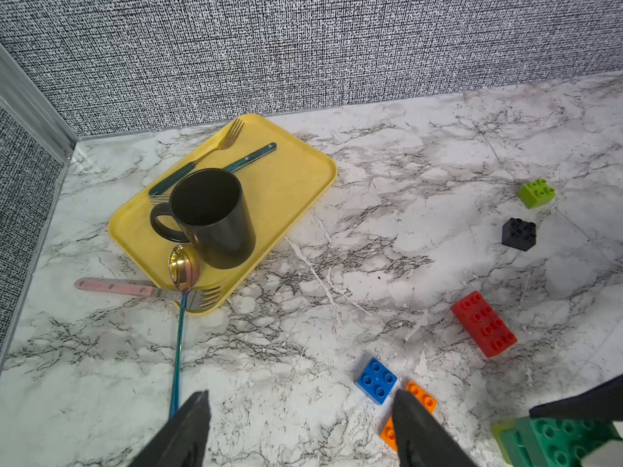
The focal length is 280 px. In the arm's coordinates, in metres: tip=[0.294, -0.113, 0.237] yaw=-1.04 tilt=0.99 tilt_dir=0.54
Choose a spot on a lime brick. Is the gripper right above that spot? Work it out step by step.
Lime brick: pixel (505, 436)
Going straight down, the gripper lands at: (297, 413)
Offset right in the image: about 0.188 m
Offset up in the image: about -0.018 m
Image right, in the arm's axes = (cos(yaw), sin(yaw)) = (cos(-1.04), sin(-1.04)) = (0.506, -0.862)
Image up, in the arm's axes = (-sin(yaw), cos(yaw)) = (0.862, 0.506)
Move = offset right * image right + offset up * image up = 0.188 * (0.506, -0.862) + (-0.018) * (0.862, 0.506) = (0.080, -0.171) m
Goal = tip + move = (0.294, -0.113) + (0.080, -0.171) = (0.374, -0.284) m
Length of the move = sqrt(0.080^2 + (-0.171)^2) = 0.189 m
Lined up (within 0.02 m)? 0.189 >= 0.02, so no
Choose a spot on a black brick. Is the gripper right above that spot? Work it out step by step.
Black brick: pixel (519, 234)
Going straight down, the gripper lands at: (297, 413)
Offset right in the image: about 0.286 m
Offset up in the image: about 0.188 m
Image right, in the arm's axes = (cos(yaw), sin(yaw)) = (cos(-1.04), sin(-1.04)) = (0.506, -0.862)
Image up, in the arm's axes = (-sin(yaw), cos(yaw)) = (0.862, 0.506)
Move = offset right * image right + offset up * image up = 0.286 * (0.506, -0.862) + 0.188 * (0.862, 0.506) = (0.307, -0.151) m
Goal = tip + move = (0.294, -0.113) + (0.307, -0.151) = (0.601, -0.264) m
Length of the move = sqrt(0.307^2 + (-0.151)^2) = 0.342 m
Lined up (within 0.02 m)? 0.342 >= 0.02, so no
